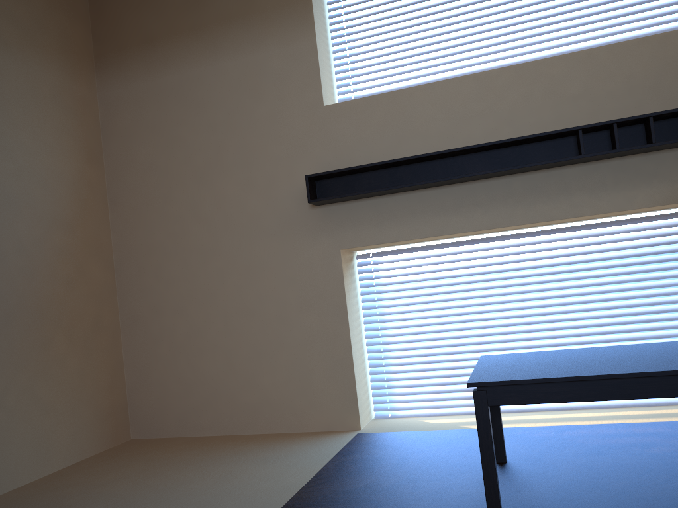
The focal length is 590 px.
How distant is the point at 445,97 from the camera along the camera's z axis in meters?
4.32

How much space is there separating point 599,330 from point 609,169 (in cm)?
119

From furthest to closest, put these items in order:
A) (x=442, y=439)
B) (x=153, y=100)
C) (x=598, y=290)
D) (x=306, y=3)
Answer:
(x=153, y=100) > (x=306, y=3) > (x=598, y=290) > (x=442, y=439)

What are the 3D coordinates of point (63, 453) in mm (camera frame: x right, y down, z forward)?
(-2057, 1377, 4389)

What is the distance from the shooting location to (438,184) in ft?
13.9

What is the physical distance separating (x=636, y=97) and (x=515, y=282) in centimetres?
152

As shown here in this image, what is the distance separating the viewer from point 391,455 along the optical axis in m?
3.73

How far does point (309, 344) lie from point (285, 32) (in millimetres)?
2510

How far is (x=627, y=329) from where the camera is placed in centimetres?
427

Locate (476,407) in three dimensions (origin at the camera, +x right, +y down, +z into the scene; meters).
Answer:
(0.61, 0.62, 2.63)

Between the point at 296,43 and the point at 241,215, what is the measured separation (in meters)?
1.44

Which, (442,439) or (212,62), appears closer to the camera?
(442,439)

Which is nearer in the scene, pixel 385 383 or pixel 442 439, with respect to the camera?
pixel 442 439

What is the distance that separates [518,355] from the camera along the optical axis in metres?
3.29

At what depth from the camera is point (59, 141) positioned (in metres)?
4.74

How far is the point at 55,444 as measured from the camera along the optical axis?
14.2ft

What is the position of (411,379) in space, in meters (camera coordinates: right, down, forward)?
(0.58, 0.89, 4.73)

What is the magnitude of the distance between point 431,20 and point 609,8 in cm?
131

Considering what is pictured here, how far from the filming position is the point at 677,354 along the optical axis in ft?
8.91

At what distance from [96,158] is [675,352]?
4.60 metres

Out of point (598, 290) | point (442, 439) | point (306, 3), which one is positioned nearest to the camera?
point (442, 439)

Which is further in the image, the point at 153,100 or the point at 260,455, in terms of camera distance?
the point at 153,100

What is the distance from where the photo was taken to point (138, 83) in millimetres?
5117
